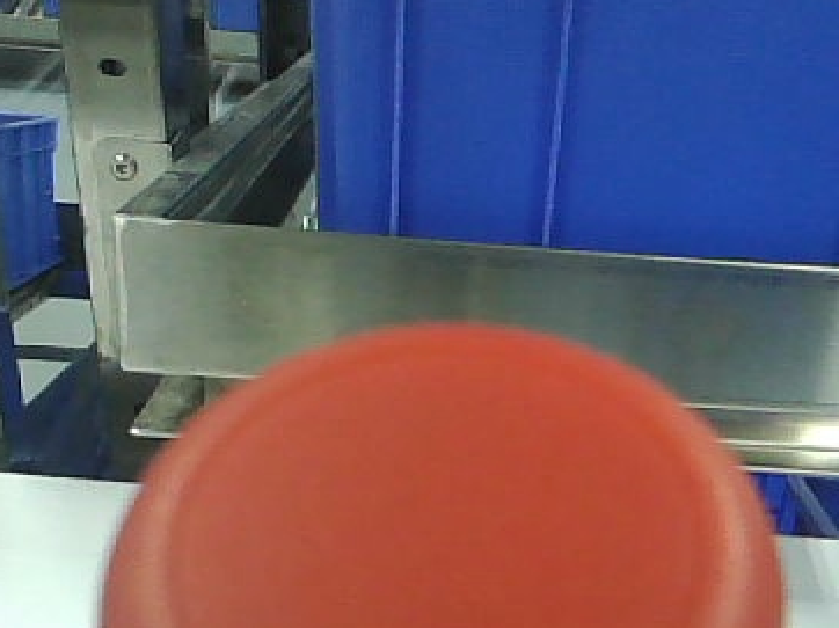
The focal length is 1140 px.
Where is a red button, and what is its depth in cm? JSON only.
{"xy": [446, 603], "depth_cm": 7.3}
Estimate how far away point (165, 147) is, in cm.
58.8
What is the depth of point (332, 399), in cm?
8.4
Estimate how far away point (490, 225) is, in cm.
49.9
